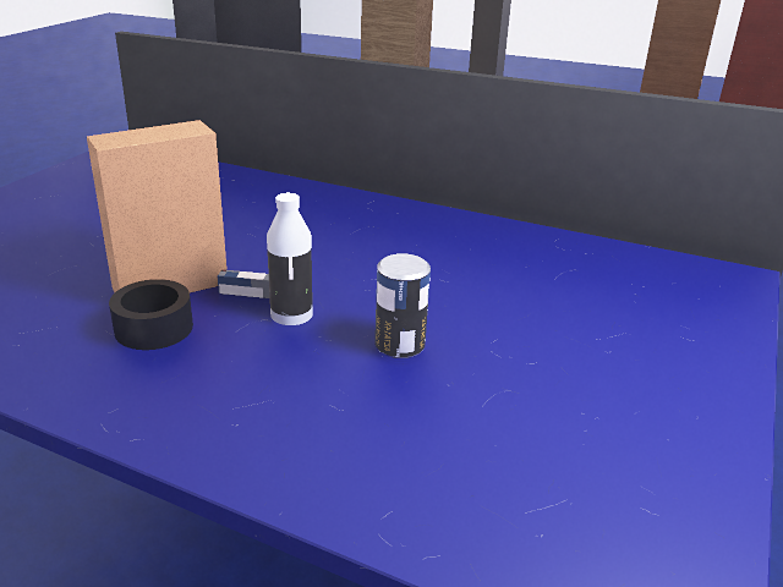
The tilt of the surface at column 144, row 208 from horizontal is 90 deg.
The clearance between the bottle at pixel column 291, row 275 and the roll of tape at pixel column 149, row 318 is 11 cm.
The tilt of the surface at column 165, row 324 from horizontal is 90 deg.
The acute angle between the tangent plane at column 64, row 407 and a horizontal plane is 0 deg.
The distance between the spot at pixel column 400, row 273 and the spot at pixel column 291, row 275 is 16 cm.
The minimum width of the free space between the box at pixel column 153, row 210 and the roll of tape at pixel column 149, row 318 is 2 cm.
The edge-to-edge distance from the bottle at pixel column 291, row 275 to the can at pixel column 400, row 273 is 10 cm.
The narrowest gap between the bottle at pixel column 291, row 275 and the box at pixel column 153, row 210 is 10 cm.
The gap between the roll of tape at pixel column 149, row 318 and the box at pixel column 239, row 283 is 7 cm.
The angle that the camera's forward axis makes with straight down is 60 deg.
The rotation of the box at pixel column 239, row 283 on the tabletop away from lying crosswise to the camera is 8 deg.
